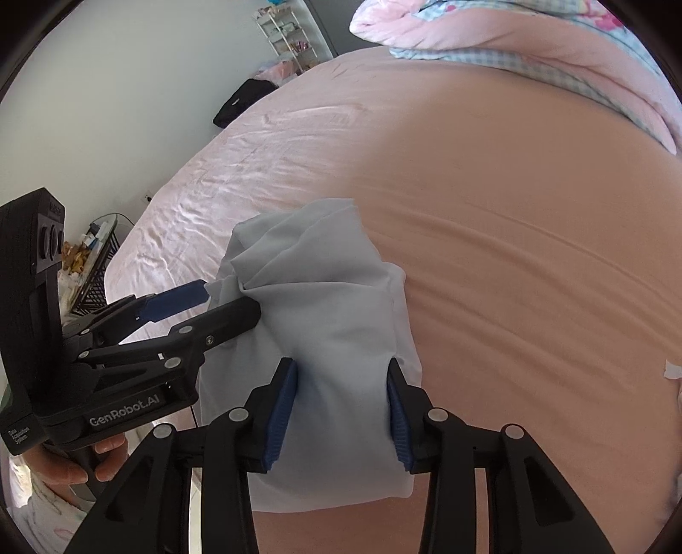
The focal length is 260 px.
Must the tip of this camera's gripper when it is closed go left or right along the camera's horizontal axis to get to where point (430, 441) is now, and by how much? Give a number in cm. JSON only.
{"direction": "right", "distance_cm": 2.6}

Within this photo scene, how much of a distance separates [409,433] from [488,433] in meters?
0.029

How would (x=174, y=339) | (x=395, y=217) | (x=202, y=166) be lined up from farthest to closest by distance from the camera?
(x=202, y=166), (x=395, y=217), (x=174, y=339)

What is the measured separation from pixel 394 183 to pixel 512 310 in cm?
18.1

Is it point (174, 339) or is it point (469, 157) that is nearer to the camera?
point (174, 339)

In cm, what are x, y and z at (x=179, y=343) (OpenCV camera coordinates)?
(-7.0, 2.1, 9.6)

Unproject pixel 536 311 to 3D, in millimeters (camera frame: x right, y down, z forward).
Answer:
(142, 12, 150)

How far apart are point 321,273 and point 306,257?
0.011m

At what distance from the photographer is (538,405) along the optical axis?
4.78 inches

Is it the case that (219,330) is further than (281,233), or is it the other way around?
(281,233)

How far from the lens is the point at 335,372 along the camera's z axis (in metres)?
0.104

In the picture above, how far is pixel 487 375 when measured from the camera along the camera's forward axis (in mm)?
146

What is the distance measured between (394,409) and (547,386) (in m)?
0.123

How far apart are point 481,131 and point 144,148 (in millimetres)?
1970

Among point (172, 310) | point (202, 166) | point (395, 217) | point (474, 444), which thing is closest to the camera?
point (474, 444)

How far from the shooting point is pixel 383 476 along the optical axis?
9.6 centimetres

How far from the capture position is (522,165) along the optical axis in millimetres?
214

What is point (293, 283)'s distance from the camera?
12.4 centimetres

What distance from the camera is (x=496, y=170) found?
22.4 cm

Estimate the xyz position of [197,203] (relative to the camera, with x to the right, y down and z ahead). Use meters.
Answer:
(-0.281, -0.180, 0.438)

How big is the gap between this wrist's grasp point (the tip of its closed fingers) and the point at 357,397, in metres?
0.032

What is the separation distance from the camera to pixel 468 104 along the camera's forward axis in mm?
311

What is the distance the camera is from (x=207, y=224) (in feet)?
1.229

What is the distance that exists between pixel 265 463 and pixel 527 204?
10.77 inches

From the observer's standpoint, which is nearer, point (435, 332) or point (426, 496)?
point (426, 496)

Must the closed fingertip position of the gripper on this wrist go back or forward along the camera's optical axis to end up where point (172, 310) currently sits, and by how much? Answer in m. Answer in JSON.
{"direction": "forward", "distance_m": 0.031}

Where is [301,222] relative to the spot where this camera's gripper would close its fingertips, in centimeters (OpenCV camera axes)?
(-2.2, -7.5, 0.6)
